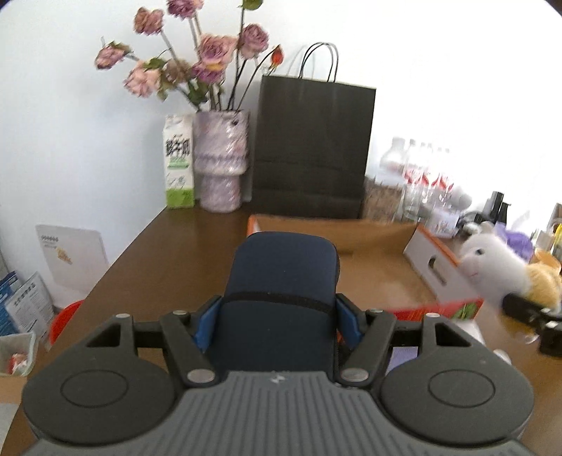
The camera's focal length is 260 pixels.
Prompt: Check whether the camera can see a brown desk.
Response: Yes.

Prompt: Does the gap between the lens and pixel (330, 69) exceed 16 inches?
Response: Yes.

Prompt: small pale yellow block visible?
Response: No.

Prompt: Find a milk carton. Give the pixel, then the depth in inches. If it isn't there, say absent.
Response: (179, 165), 23.1 inches

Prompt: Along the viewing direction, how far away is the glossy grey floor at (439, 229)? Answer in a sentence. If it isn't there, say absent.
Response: absent

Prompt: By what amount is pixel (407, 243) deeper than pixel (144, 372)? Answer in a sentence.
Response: The depth gap between pixel (144, 372) and the farther pixel (407, 243) is 17.1 inches.

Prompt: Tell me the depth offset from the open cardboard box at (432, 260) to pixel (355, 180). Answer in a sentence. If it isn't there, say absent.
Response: Relative to the open cardboard box at (432, 260), pixel (355, 180) is further back by 6.3 inches.

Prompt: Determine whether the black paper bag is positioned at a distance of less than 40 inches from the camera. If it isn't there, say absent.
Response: Yes.

